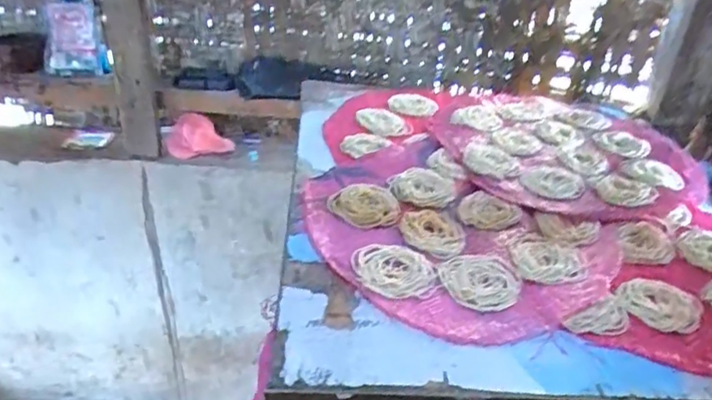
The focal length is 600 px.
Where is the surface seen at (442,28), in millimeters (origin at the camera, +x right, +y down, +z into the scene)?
(165, -328, 1141)

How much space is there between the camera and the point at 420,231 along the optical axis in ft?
2.10

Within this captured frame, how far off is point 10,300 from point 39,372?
0.23 meters

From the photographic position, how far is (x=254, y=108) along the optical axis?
3.670 feet

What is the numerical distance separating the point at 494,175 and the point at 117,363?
1.11 metres

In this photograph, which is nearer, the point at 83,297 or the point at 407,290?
the point at 407,290

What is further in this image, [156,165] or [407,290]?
[156,165]

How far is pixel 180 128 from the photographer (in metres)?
1.19

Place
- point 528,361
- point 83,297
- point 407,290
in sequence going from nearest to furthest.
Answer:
point 528,361, point 407,290, point 83,297

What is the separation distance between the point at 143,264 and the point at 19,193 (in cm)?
27.0

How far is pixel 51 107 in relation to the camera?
120.2 cm

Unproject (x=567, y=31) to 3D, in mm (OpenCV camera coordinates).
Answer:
(397, -318, 1119)

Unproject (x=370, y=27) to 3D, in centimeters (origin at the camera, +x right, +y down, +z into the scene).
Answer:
(2.9, -33.4, 116.0)

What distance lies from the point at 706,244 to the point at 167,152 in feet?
2.97

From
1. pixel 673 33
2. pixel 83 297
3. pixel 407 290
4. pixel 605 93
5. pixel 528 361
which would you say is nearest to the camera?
pixel 528 361

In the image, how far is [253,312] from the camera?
4.435ft

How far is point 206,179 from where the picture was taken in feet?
3.72

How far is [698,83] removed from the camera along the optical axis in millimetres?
1079

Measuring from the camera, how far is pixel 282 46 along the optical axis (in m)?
1.17

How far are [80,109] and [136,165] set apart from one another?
171 millimetres

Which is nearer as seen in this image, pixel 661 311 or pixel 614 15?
pixel 661 311

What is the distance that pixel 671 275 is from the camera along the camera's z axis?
613 millimetres

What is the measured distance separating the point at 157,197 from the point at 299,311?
0.72 m
